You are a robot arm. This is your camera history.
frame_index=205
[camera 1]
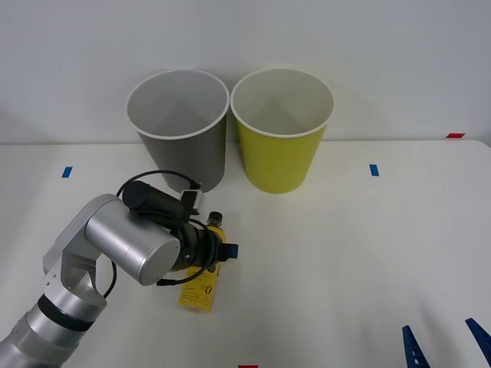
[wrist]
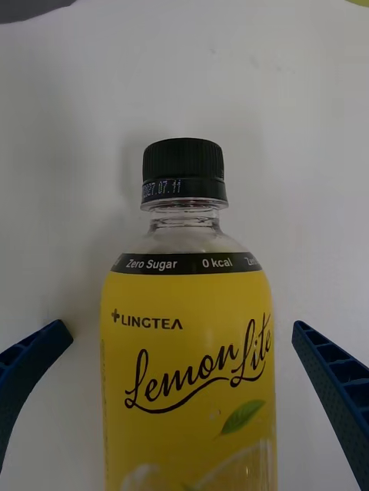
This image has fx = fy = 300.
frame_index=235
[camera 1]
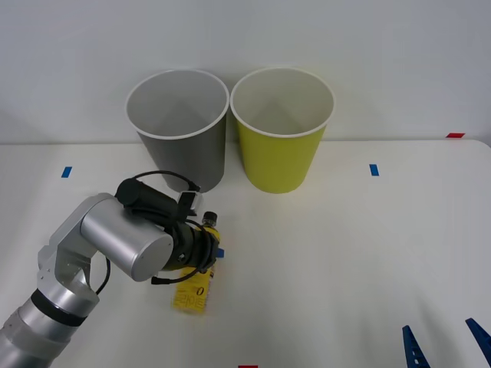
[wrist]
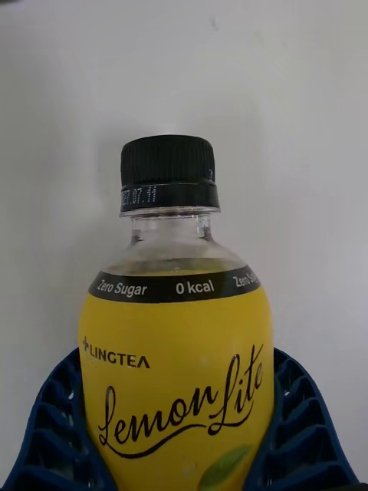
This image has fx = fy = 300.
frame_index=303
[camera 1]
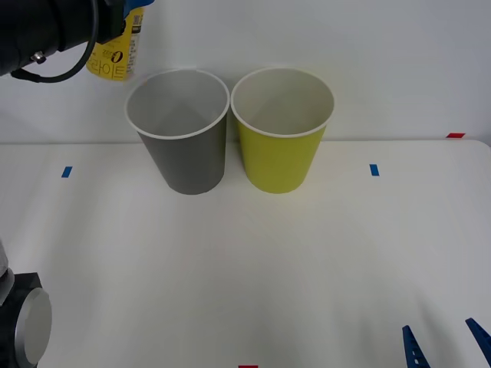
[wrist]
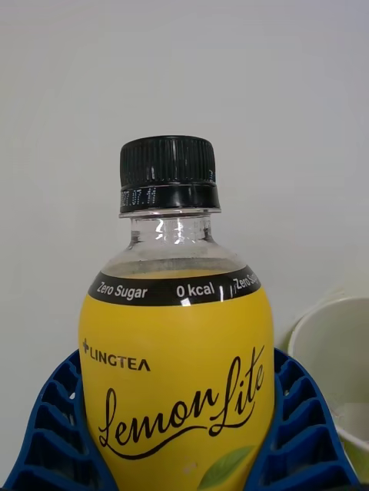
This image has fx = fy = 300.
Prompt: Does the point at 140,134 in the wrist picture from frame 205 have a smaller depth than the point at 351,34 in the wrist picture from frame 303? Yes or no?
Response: yes

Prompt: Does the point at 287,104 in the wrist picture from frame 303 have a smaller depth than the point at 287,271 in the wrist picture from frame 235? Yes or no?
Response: no

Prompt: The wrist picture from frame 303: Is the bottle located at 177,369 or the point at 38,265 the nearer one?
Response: the bottle located at 177,369

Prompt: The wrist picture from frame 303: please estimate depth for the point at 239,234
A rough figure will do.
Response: 0.33 meters

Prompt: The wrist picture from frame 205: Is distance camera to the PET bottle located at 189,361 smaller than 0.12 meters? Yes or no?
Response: yes

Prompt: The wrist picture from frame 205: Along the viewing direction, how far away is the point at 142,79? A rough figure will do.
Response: 0.14 meters

